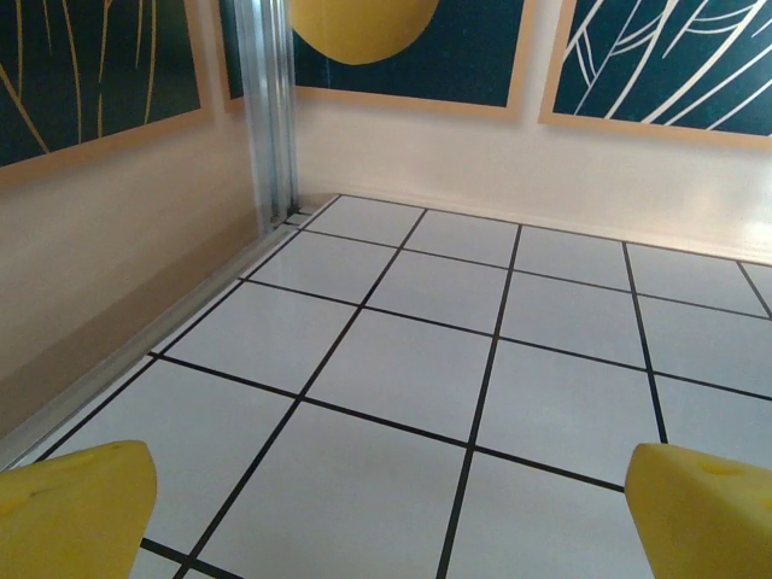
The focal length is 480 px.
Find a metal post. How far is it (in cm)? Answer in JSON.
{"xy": [268, 109], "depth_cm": 48.8}
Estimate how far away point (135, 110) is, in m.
0.35
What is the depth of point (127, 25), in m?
0.33
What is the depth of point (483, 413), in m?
0.27
